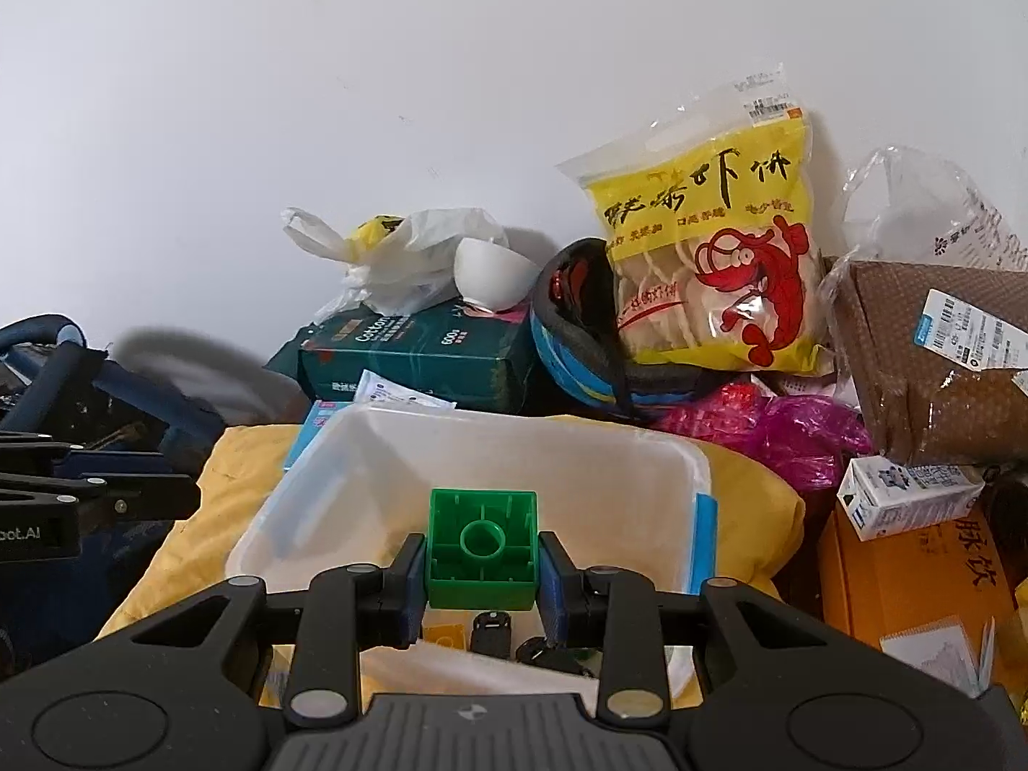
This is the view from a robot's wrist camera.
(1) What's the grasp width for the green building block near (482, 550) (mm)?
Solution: 26 mm
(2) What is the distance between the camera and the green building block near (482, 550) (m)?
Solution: 0.131 m
